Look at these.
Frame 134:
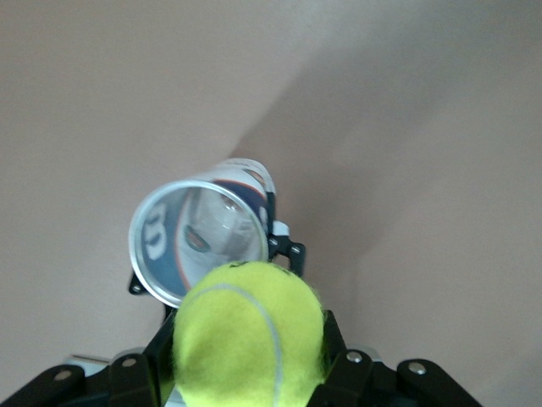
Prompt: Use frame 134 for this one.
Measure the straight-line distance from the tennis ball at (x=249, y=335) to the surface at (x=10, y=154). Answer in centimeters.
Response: Approx. 42.6 cm.

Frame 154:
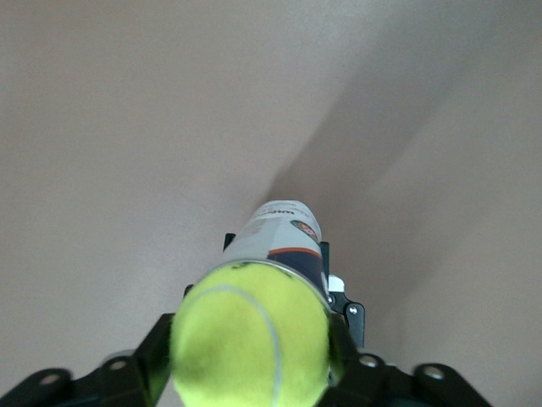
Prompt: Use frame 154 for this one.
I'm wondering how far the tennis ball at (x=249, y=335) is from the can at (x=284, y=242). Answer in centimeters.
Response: Approx. 6.7 cm.

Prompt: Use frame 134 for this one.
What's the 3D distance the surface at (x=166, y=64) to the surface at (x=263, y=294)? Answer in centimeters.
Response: Approx. 31.0 cm.

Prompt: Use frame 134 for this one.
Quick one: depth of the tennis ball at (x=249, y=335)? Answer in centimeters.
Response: Approx. 11.6 cm.

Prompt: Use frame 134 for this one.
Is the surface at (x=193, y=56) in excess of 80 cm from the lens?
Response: Nope.

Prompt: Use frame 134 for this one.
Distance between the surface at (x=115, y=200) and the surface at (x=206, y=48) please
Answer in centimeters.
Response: Approx. 21.0 cm.

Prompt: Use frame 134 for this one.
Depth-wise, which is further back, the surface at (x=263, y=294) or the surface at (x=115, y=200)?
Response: The surface at (x=115, y=200).

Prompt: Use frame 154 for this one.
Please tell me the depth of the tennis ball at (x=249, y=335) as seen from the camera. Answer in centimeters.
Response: Approx. 11.4 cm.

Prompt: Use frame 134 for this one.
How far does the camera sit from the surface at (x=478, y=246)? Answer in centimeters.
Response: Approx. 38.8 cm.

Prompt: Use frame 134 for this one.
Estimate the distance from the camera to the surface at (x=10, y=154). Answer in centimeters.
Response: Approx. 39.1 cm.

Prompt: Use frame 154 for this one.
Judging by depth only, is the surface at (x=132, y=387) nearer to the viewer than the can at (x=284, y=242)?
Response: Yep.

